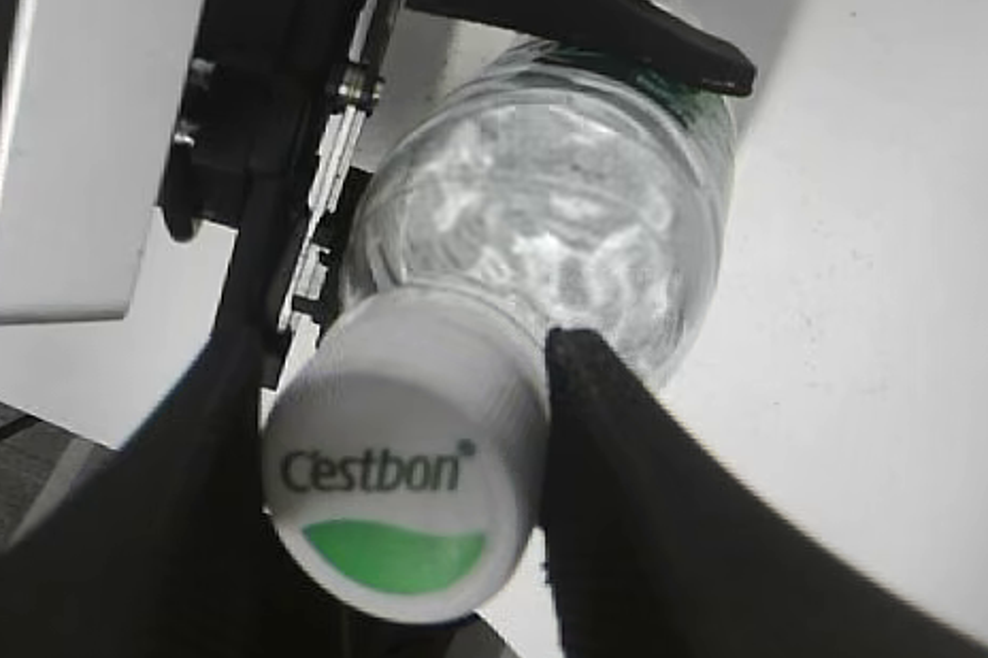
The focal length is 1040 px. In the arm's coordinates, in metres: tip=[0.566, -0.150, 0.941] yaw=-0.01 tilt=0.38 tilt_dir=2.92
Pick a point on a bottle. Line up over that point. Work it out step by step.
Bottle: pixel (550, 222)
Where the gripper would land: (407, 414)
Offset right in the image ≈ 0.006 m
Offset up in the image ≈ 0.008 m
Image right, in the arm's axes = (cos(yaw), sin(yaw)) = (cos(-0.01), sin(-0.01)) = (1.000, -0.010)
Image up, in the arm's axes = (-sin(yaw), cos(yaw)) = (0.010, 1.000)
Move = offset right × image right + offset up × image up = 0.006 × (1.000, -0.010) + 0.008 × (0.010, 1.000) = (0.006, 0.008) m
Target = tip + move = (0.566, -0.150) + (0.006, 0.008) = (0.572, -0.142) m
Length of the move = √(0.006² + 0.008²) = 0.010 m
Already lined up (within 0.02 m)? 0.010 < 0.02, so yes
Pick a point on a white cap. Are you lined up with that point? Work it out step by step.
White cap: pixel (405, 484)
Where the gripper would land: (407, 414)
Offset right in the image ≈ 0.004 m
Offset up in the image ≈ 0.000 m
Image right, in the arm's axes = (cos(yaw), sin(yaw)) = (cos(-0.01), sin(-0.01)) = (1.000, -0.010)
Image up, in the arm's axes = (-sin(yaw), cos(yaw)) = (0.010, 1.000)
Move = offset right × image right + offset up × image up = 0.004 × (1.000, -0.010) + 0.000 × (0.010, 1.000) = (0.004, 0.000) m
Target = tip + move = (0.566, -0.150) + (0.004, 0.000) = (0.570, -0.150) m
Length of the move = √(0.004² + 0.000²) = 0.004 m
Lined up (within 0.02 m)? 0.004 < 0.02, so yes
